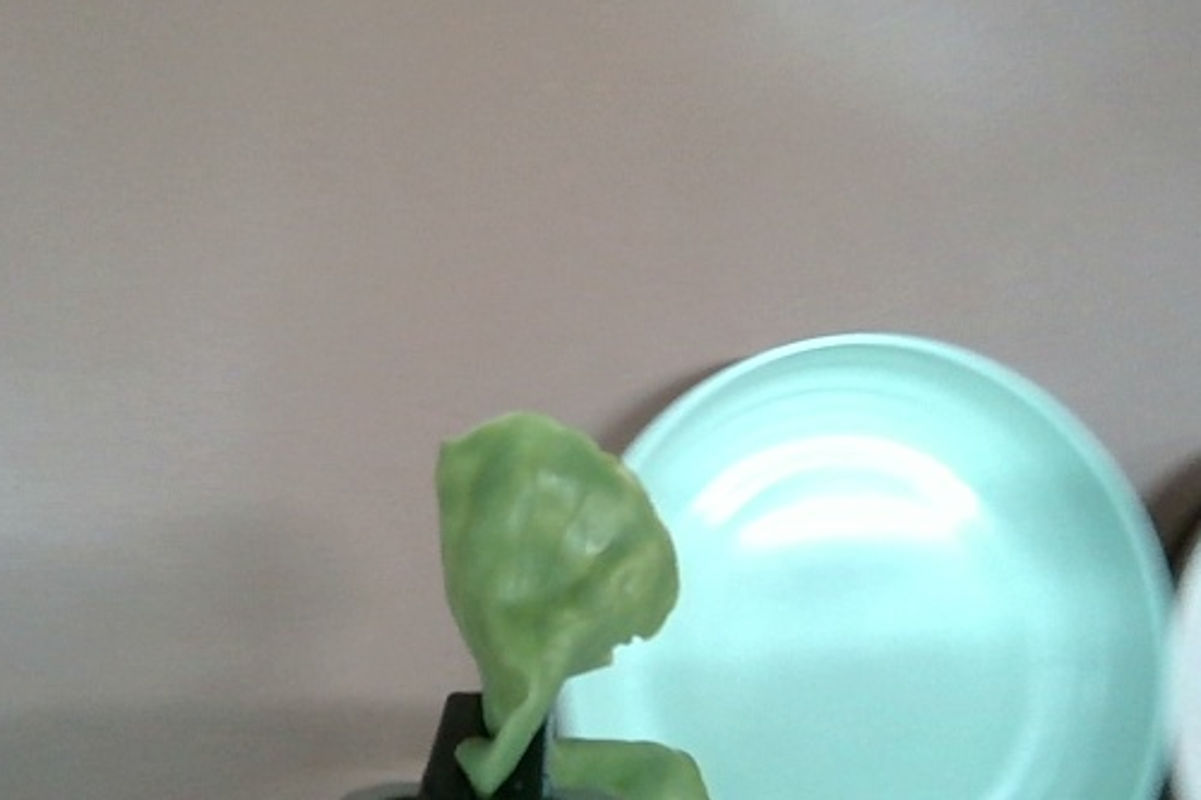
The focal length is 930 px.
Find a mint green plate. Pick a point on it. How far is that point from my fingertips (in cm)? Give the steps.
Where the fingertips would meet: at (496, 778), depth: about 16.4 cm
Mint green plate: at (909, 657), depth: about 29.9 cm
Forward = object depth - fingertip depth = 29.9 - 16.4 = 13.5 cm
Right of the fingertips: about 12.4 cm
Down from the fingertips: about 1.2 cm
Distance = sqrt(forward^2 + right^2 + down^2) = sqrt(13.5^2 + 12.4^2 + 1.2^2) = 18.4 cm
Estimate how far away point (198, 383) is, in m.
0.28
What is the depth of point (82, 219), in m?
0.28
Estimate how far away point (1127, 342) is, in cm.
33.1
